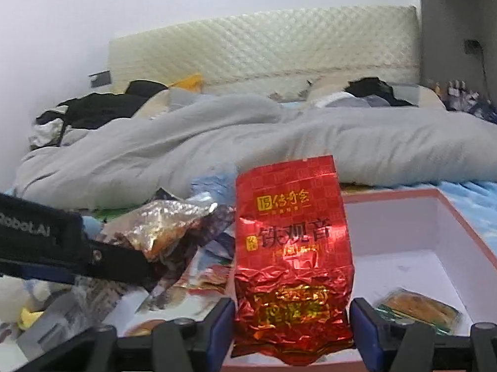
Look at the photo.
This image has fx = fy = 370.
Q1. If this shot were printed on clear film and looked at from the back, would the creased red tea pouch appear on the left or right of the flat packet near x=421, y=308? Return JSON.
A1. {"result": "right"}

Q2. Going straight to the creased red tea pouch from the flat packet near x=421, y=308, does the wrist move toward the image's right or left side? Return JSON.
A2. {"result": "left"}

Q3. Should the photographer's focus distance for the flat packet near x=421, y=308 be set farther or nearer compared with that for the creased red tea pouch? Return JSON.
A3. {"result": "farther"}

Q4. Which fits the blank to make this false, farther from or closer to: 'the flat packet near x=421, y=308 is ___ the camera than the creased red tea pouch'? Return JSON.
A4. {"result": "closer to"}

